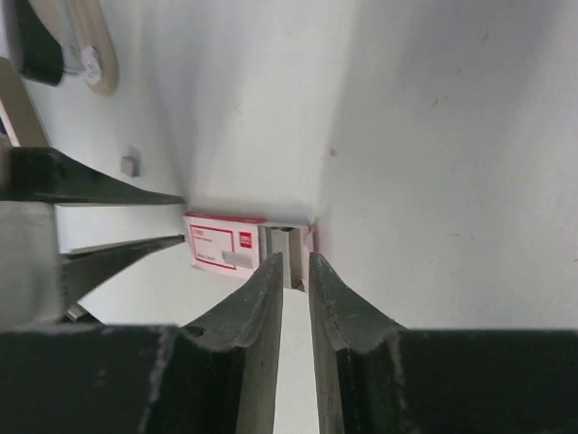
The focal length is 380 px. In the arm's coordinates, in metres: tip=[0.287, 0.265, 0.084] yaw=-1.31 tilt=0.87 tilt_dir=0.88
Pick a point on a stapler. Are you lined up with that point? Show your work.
Stapler: at (57, 35)
Going straight down, the gripper lands at: (359, 229)
Offset right in the image ~ -0.208 m
Offset up in the image ~ 0.116 m
Image right, in the arm's axes = (cos(yaw), sin(yaw)) = (cos(-1.31), sin(-1.31)) = (0.258, -0.966)
Image up, in the arm's axes = (-sin(yaw), cos(yaw)) = (0.966, 0.258)
Move = offset right * image right + offset up * image up = -0.208 * (0.258, -0.966) + 0.116 * (0.966, 0.258) = (0.058, 0.231) m
Goal = tip + move = (0.287, 0.265) + (0.058, 0.231) = (0.345, 0.496) m
Distance to move = sqrt(0.058**2 + 0.231**2) = 0.238 m
Lined up (within 0.02 m)? 0.238 >= 0.02, so no
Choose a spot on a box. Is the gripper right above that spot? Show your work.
Box: at (230, 246)
Going straight down, the gripper lands at: (359, 229)
Offset right in the image ~ -0.079 m
Offset up in the image ~ -0.018 m
Image right, in the arm's axes = (cos(yaw), sin(yaw)) = (cos(-1.31), sin(-1.31)) = (0.258, -0.966)
Image up, in the arm's axes = (-sin(yaw), cos(yaw)) = (0.966, 0.258)
Move = offset right * image right + offset up * image up = -0.079 * (0.258, -0.966) + (-0.018) * (0.966, 0.258) = (-0.038, 0.072) m
Goal = tip + move = (0.287, 0.265) + (-0.038, 0.072) = (0.249, 0.337) m
Distance to move = sqrt((-0.038)**2 + 0.072**2) = 0.081 m
Lined up (within 0.02 m)? 0.081 >= 0.02, so no
